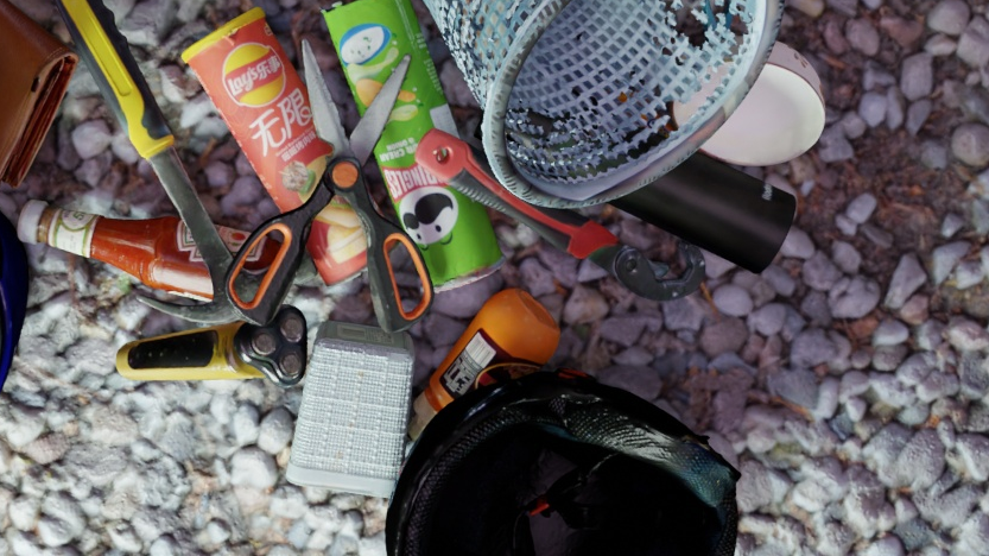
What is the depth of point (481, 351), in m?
0.838
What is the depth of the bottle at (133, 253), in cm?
85.5
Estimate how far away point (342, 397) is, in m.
0.811
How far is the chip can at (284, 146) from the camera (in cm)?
84.4
